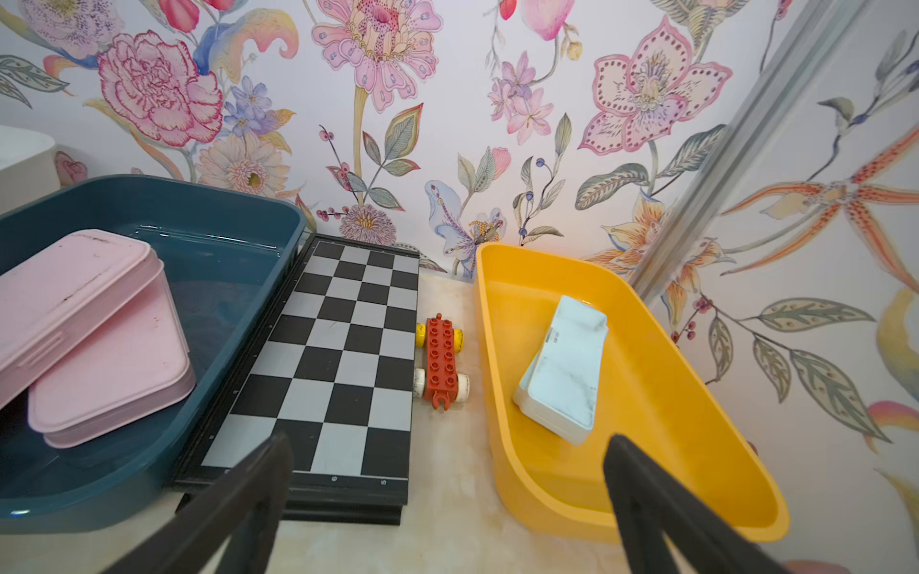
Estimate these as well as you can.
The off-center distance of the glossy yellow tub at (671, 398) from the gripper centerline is 26 cm right.
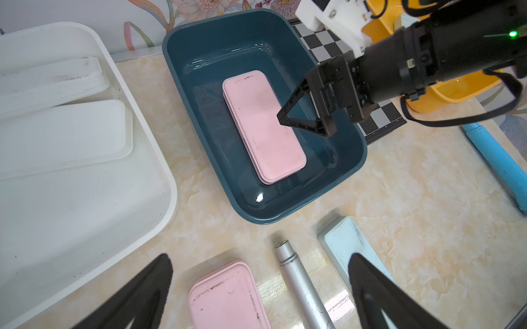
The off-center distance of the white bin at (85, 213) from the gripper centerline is 26 cm left.
